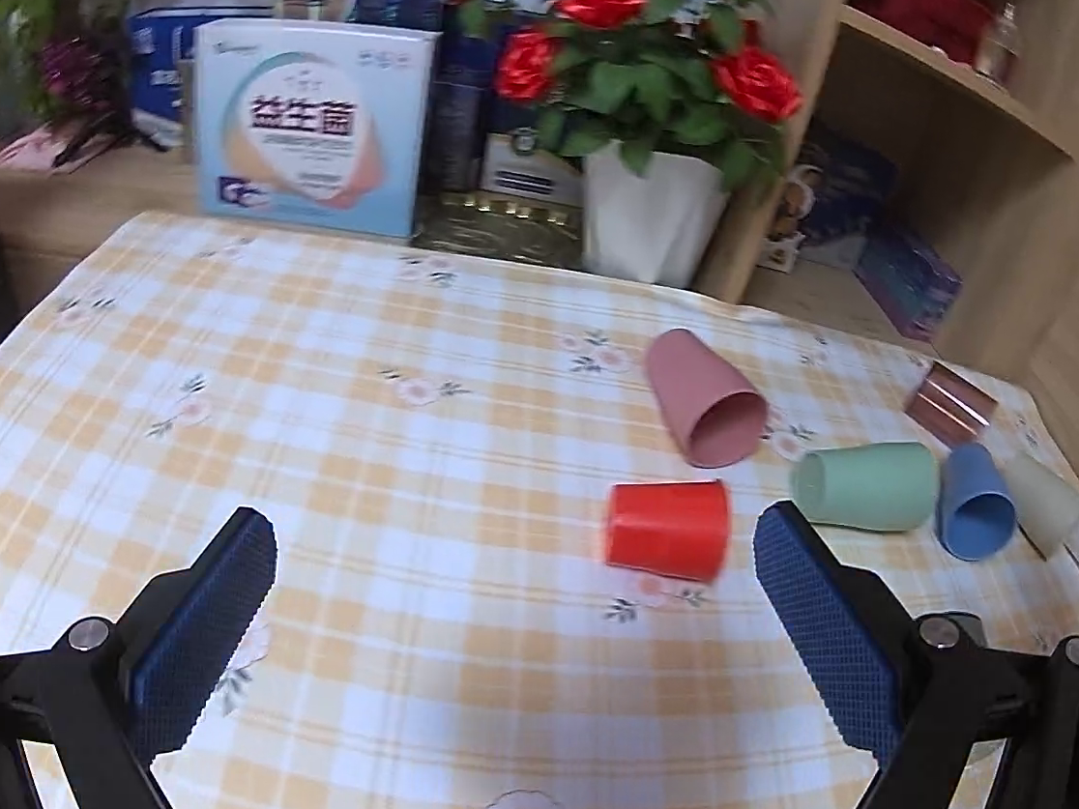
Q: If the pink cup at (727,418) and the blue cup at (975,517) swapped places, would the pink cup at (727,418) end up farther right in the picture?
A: yes
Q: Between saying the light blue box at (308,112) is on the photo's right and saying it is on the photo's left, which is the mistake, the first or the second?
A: the first
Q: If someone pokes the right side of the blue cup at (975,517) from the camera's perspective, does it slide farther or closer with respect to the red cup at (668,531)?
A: closer
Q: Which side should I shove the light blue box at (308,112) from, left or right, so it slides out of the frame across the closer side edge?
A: right
